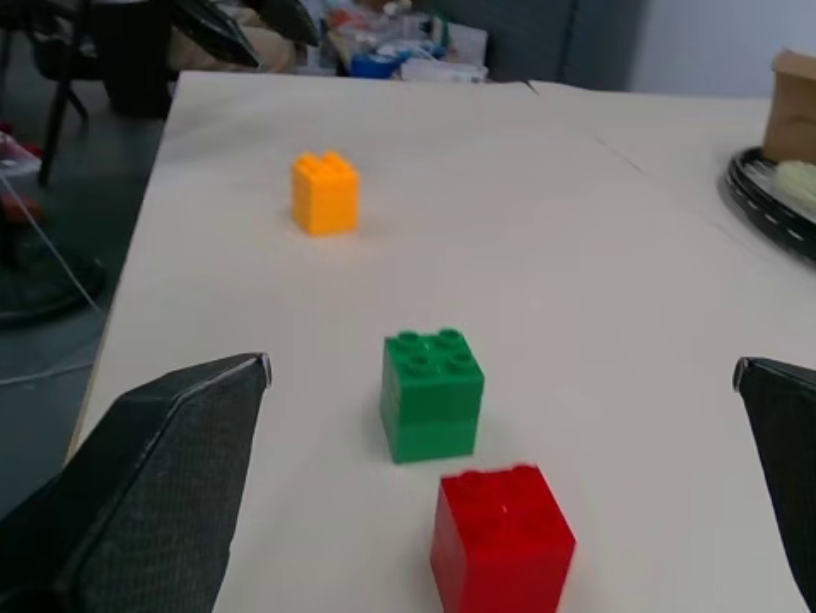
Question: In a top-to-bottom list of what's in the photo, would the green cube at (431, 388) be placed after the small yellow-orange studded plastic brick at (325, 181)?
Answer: Yes

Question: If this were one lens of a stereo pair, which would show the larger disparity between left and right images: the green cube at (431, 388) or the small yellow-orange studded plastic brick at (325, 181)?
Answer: The green cube

